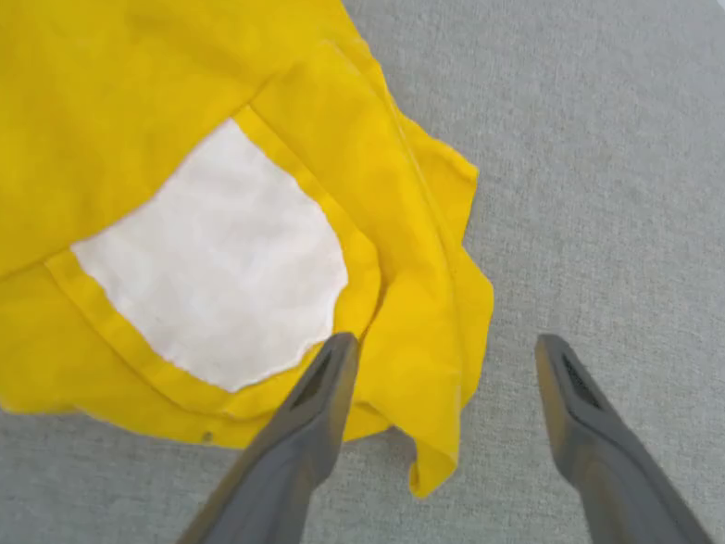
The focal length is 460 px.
how far is the spot at pixel [301, 455] from the spot at pixel [343, 100] in real life
0.107 meters
Quick one: the spot at pixel [455, 56] or the spot at pixel [432, 455], which is farther out from the camera?
the spot at pixel [455, 56]
What's the camera's distance to the spot at pixel [301, 455]?
0.077 meters
